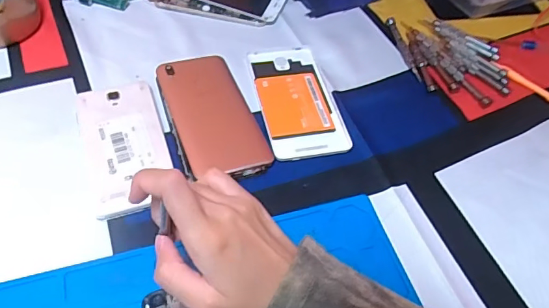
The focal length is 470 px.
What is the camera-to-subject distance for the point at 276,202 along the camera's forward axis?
40.6 cm

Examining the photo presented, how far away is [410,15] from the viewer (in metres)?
0.581

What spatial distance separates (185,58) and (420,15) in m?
0.297

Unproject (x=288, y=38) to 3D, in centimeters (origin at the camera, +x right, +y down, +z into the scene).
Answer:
(1.6, -13.2, 53.5)

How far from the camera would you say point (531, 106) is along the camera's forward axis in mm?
502

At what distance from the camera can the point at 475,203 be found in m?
0.416

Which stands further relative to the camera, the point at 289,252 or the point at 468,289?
the point at 468,289

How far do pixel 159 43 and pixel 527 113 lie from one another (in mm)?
404

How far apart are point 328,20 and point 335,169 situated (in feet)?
0.748

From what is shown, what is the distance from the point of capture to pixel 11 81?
1.545ft

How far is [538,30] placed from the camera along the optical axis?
0.585 meters

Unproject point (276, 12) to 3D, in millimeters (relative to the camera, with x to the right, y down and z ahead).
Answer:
(2, -171, 563)

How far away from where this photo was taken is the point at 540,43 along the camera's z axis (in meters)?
0.568

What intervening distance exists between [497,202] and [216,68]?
0.300 m

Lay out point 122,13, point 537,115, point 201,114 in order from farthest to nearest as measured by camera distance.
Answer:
point 122,13, point 537,115, point 201,114

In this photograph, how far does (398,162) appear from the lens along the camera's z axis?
1.440 ft

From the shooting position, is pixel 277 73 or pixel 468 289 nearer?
pixel 468 289

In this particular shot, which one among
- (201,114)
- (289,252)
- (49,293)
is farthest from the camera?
(201,114)

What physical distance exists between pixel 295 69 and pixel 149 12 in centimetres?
18.9

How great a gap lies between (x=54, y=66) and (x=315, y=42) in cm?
28.5

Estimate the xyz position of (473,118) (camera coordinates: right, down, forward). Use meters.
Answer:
(0.208, -0.037, 0.487)

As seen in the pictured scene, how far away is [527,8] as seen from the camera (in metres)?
0.639
